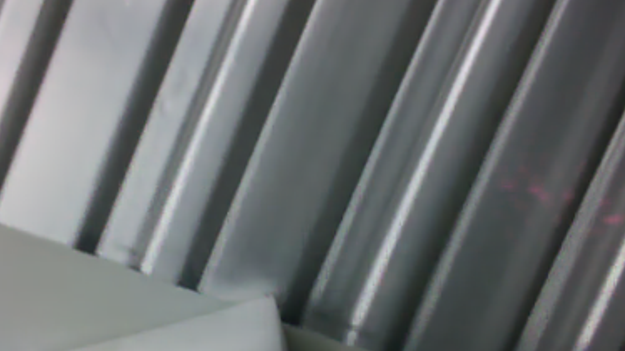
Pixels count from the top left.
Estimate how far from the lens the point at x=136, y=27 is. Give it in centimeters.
around 26.7 centimeters
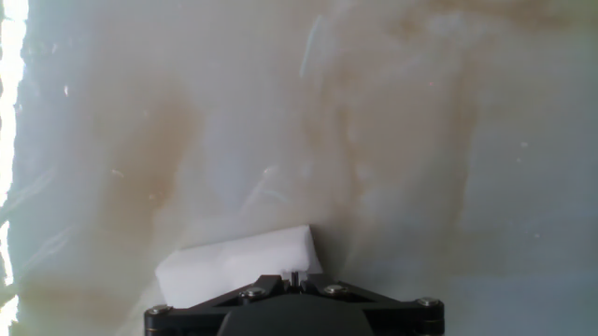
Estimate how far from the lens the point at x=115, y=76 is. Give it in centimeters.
around 25.1 centimeters
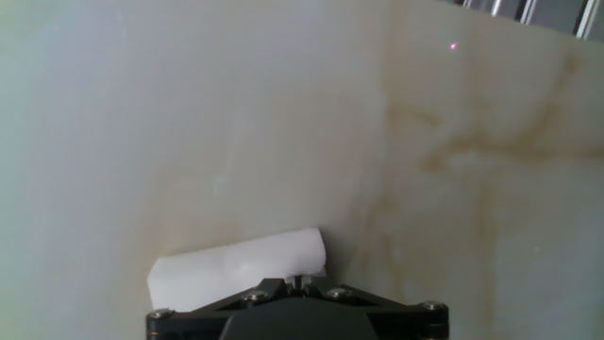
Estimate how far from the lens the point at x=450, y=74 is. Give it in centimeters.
around 26.2 centimeters
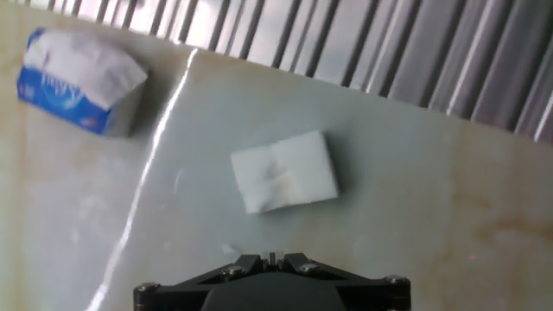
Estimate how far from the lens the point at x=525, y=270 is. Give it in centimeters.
around 36.3 centimeters
